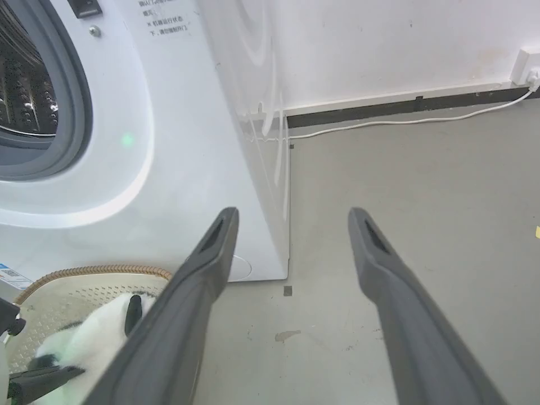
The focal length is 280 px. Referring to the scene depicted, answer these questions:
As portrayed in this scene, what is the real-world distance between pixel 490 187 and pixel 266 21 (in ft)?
2.031

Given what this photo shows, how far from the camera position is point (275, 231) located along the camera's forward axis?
0.425 meters

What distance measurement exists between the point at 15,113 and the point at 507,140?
1.040 meters

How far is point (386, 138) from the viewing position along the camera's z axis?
765 mm

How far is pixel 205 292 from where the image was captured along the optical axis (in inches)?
3.11

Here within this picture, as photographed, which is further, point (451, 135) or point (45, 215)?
point (451, 135)

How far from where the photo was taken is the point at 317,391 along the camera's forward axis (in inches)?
16.51

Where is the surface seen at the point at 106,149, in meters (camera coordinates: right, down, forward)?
(-0.194, -0.063, 0.334)

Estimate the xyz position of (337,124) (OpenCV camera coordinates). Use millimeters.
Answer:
(210, -243, 845)

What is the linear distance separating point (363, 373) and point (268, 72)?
55.2 centimetres

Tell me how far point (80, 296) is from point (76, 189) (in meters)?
0.239

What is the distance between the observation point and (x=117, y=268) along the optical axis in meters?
0.469

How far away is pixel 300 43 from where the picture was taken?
27.51 inches

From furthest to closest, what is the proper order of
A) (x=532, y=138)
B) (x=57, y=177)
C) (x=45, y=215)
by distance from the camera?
(x=532, y=138), (x=45, y=215), (x=57, y=177)

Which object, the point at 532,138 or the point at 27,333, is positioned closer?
the point at 27,333

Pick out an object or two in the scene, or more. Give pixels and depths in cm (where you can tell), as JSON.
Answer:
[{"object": "white cable", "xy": [411, 120]}, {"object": "scuffed grey concrete floor", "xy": [433, 185], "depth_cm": 62.4}]

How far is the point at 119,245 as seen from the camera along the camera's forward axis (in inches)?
17.87

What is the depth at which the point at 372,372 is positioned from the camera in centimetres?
41.9
